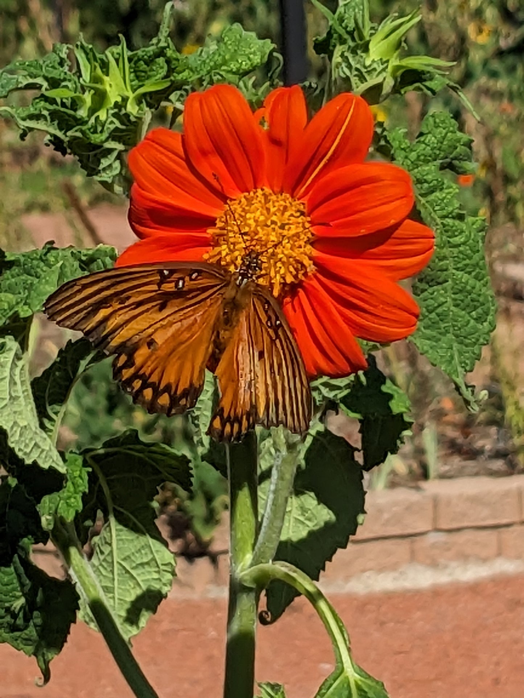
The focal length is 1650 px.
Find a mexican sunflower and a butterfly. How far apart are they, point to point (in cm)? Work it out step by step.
Mexican sunflower: at (287, 213), depth ≈ 39.1 cm
Butterfly: at (193, 340), depth ≈ 38.8 cm
Difference across the image ≈ 3.7 cm
Depth difference = 39.1 - 38.8 = 0.3 cm
Distance = sqrt(difference across the image^2 + depth difference^2) = sqrt(3.7^2 + 0.3^2) = 3.7 cm
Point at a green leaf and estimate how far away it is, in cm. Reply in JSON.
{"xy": [453, 254], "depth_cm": 41.0}
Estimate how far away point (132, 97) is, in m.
0.396
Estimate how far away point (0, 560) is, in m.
0.425
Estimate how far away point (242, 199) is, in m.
0.399
